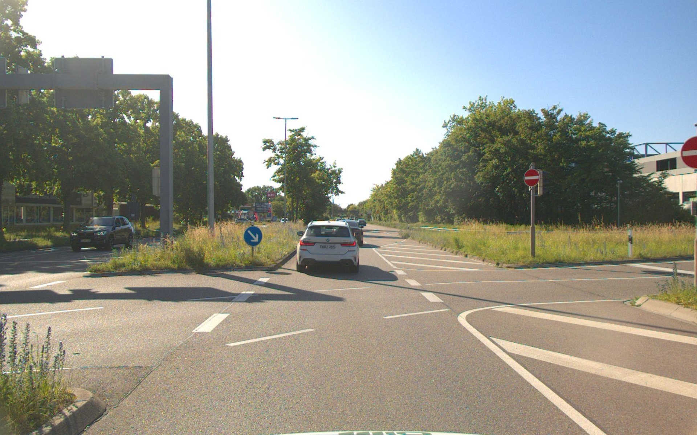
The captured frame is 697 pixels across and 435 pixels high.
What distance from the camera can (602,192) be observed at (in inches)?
2389

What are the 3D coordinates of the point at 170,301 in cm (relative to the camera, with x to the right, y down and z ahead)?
(-336, 153, 1073)

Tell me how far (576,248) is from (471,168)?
48.5 metres

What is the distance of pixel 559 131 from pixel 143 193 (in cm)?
4546

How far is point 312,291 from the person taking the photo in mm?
12363

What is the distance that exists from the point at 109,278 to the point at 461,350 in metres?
11.0

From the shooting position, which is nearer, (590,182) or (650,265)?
(650,265)

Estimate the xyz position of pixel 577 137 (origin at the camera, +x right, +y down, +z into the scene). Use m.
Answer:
(22.55, -7.33, 59.12)

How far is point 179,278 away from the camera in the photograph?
48.3 ft

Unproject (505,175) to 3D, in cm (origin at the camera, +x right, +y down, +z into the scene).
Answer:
(1569, -379, 6068)

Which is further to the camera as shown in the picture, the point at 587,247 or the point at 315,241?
the point at 587,247

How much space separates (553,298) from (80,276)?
12298mm

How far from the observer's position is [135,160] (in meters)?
59.0

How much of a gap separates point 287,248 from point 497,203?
46.7 m

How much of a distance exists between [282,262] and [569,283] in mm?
9065

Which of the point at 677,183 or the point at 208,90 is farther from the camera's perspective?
the point at 677,183

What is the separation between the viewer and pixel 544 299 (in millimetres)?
11512

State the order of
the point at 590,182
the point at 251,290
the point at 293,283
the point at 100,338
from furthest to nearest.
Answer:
the point at 590,182 > the point at 293,283 > the point at 251,290 > the point at 100,338

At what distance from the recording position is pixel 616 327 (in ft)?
28.2

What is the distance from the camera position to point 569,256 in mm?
20663

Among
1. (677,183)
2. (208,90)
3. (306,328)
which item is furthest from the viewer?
(677,183)

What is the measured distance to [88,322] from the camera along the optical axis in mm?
8626

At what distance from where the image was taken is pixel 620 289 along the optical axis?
44.4ft
